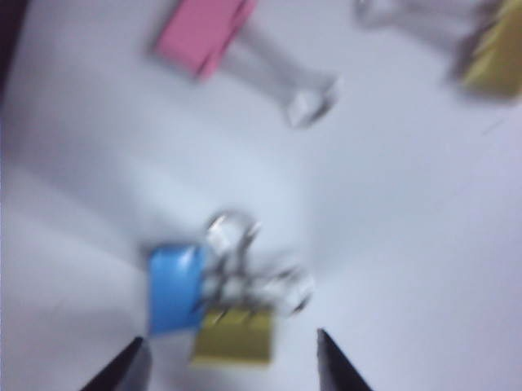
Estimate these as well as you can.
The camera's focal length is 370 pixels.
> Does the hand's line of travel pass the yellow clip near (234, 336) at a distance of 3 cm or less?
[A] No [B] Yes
[B]
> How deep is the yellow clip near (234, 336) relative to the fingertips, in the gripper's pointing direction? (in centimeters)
1.6 cm
